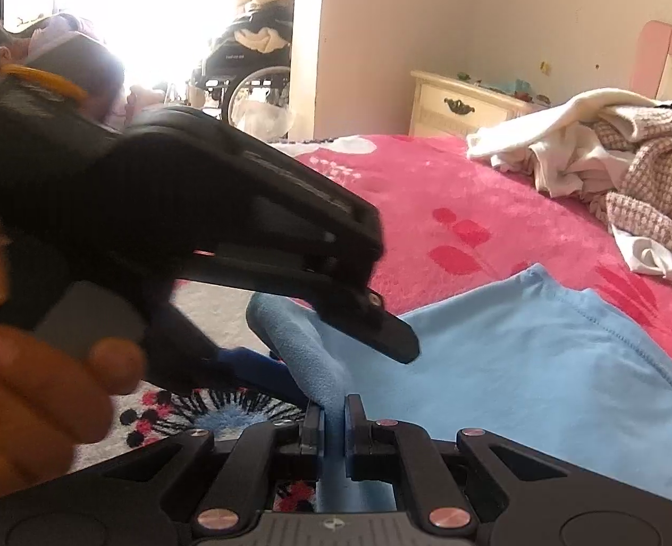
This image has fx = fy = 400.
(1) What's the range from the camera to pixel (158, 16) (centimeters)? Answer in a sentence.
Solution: Pixel (158, 16) lies at roughly 223.9 cm from the camera.
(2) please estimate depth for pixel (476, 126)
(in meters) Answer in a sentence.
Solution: The distance between the lens and pixel (476, 126) is 1.214 m.
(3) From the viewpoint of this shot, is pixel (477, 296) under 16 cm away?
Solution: no
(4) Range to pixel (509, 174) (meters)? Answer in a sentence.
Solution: Measured from the camera, pixel (509, 174) is 0.570 m away.
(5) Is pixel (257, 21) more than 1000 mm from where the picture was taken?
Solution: yes
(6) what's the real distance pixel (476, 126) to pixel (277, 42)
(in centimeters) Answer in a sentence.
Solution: Pixel (277, 42) lies at a distance from pixel (476, 126) of about 100.0 cm.
